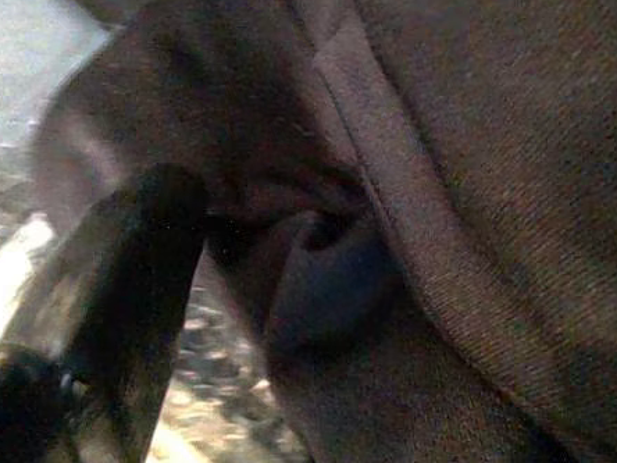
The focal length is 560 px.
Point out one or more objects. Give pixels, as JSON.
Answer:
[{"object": "cloth", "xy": [537, 84]}]

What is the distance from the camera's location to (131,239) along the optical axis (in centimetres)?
7.0

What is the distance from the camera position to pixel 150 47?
102 mm

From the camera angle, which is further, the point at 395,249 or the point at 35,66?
the point at 35,66

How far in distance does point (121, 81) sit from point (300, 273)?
48mm

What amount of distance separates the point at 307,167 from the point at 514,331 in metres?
0.048

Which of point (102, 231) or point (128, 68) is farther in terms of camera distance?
point (128, 68)

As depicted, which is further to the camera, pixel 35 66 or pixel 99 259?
pixel 35 66

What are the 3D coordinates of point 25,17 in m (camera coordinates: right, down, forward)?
(-0.101, -0.076, 0.196)

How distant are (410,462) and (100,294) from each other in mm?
48

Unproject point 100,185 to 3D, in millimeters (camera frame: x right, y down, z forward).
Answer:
(-38, -8, 102)

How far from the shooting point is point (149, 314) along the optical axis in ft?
0.238

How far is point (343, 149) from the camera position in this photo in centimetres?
10.1

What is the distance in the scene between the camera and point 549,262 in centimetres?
6.9

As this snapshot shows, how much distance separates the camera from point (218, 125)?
0.338 feet

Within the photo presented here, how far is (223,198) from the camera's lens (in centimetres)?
10.4

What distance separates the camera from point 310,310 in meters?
0.093

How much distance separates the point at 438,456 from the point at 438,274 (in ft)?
0.082
